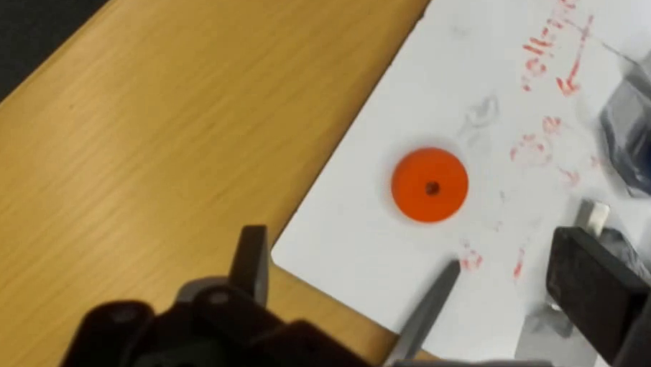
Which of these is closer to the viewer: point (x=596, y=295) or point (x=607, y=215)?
point (x=596, y=295)
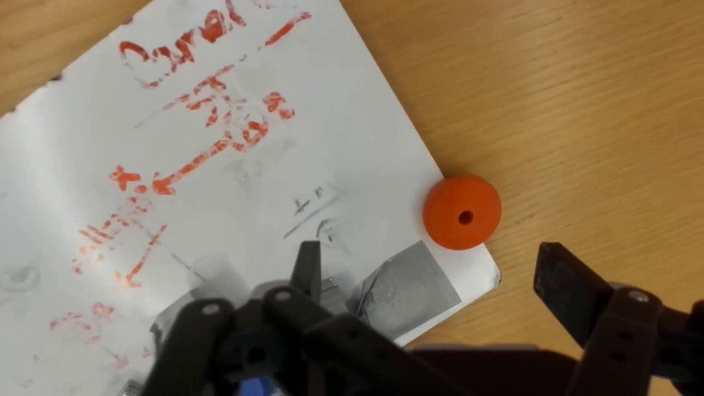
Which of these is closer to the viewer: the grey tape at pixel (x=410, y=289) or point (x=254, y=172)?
point (x=254, y=172)
